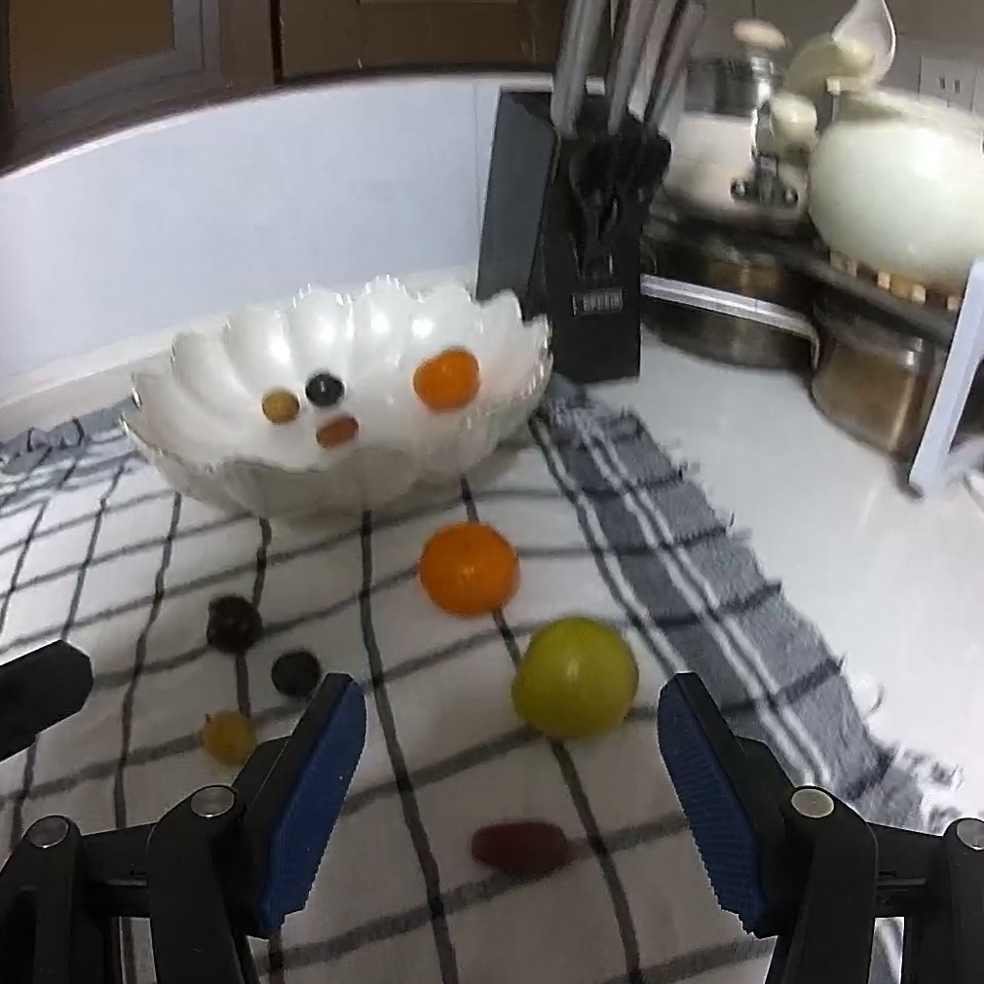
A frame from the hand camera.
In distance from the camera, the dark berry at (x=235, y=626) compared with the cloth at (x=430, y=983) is farther.
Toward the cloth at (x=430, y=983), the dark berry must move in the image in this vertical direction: down.
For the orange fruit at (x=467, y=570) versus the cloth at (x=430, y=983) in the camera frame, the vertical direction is up.
